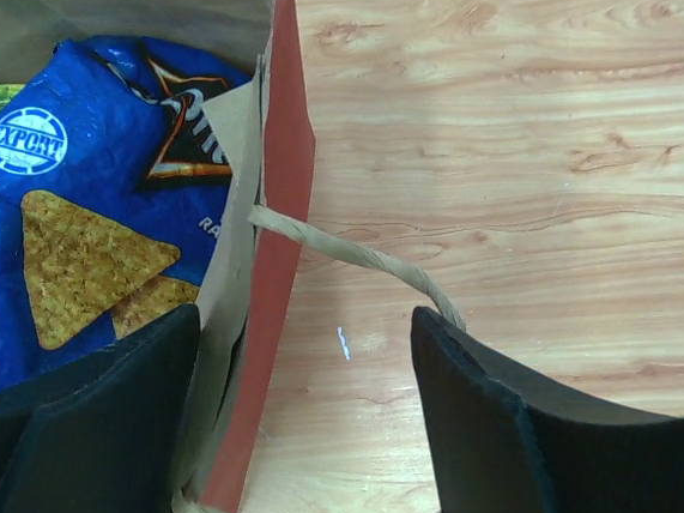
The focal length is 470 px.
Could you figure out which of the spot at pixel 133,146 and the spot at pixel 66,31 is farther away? The spot at pixel 66,31.
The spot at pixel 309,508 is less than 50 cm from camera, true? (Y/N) Y.
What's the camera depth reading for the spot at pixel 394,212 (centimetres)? 37.5 cm.
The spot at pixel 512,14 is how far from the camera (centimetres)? 40.1 cm.
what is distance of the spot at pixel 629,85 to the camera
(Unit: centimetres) 39.3 cm.
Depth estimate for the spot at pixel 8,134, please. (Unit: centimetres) 17.5 cm.
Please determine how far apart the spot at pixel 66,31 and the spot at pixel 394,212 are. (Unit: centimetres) 24.7 cm.
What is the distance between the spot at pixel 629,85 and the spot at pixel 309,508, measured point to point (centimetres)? 42.4 cm.
